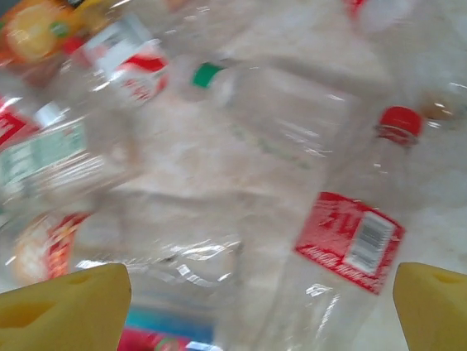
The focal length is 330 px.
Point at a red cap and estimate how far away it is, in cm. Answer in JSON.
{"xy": [400, 127], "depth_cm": 23.0}
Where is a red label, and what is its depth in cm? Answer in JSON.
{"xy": [346, 237], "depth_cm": 19.5}
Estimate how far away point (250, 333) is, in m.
0.243
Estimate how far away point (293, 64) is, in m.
0.306
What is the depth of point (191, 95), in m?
0.292
